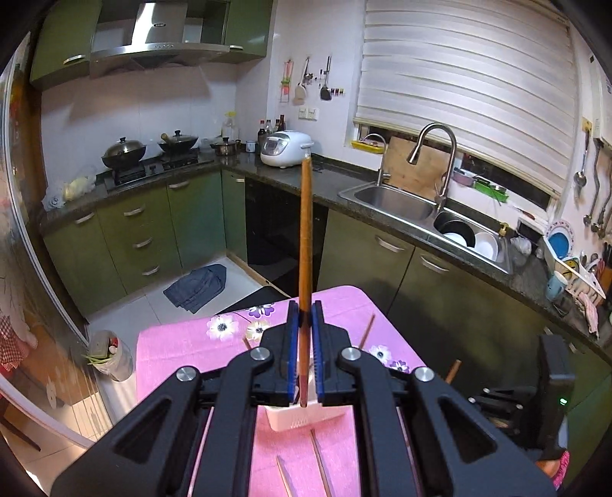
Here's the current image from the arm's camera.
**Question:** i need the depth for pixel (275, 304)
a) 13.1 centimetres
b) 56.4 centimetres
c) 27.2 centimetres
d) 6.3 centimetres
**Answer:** b

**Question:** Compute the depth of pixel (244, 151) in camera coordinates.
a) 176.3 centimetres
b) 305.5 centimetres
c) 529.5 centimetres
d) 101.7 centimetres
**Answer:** a

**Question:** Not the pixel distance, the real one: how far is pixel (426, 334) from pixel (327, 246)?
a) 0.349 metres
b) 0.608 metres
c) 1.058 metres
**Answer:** b

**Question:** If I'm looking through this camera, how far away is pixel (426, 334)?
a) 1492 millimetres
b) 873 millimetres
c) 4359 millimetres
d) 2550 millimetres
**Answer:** b

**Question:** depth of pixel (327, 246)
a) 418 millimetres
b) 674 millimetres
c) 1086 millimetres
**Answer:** c

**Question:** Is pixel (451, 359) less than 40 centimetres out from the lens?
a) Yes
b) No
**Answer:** b

